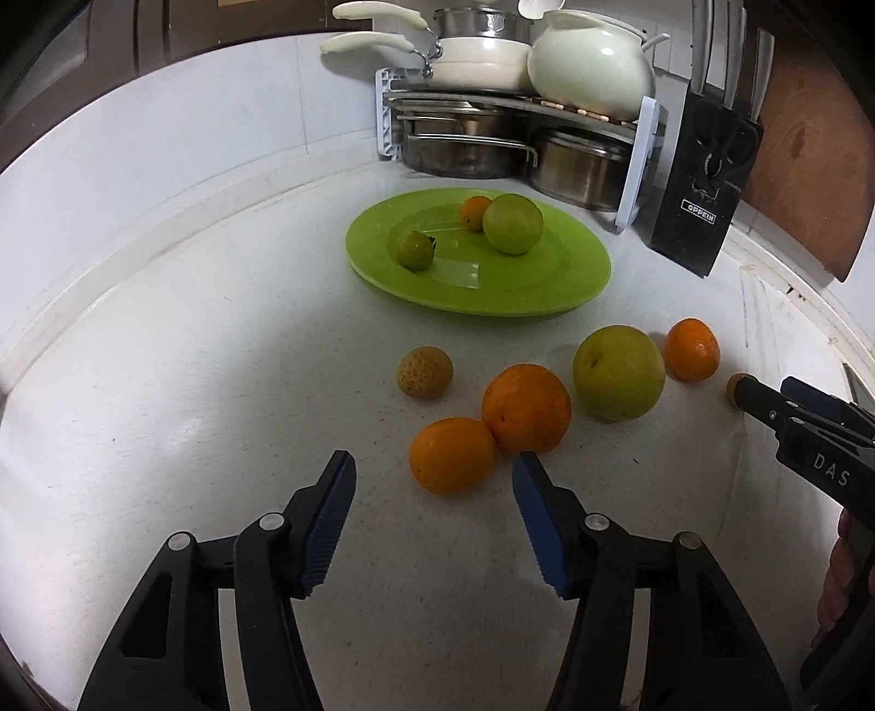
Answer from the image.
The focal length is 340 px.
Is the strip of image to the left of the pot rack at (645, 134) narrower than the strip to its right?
No.
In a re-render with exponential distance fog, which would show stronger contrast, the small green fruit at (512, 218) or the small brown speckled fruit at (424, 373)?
The small brown speckled fruit.
